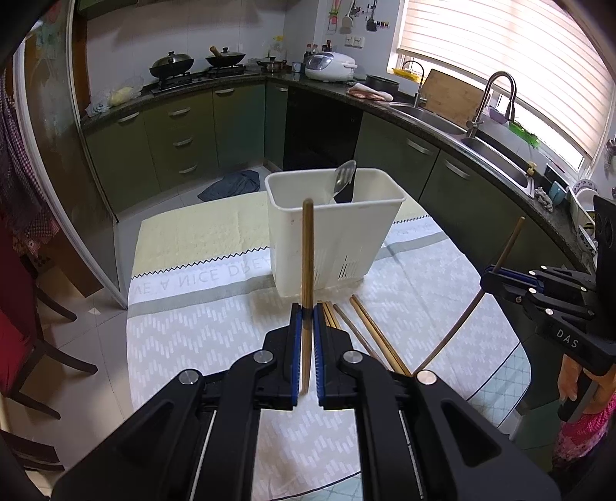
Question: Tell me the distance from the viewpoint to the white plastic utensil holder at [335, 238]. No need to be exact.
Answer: 25 centimetres

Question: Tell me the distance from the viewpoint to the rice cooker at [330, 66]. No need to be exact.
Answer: 109 centimetres

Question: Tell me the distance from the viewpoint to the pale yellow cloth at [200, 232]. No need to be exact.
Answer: 39 centimetres

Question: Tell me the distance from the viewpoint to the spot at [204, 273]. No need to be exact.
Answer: 33 centimetres

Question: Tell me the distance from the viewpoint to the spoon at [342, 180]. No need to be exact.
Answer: 26 centimetres

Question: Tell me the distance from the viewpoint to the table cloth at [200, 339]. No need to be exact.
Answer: 27 centimetres

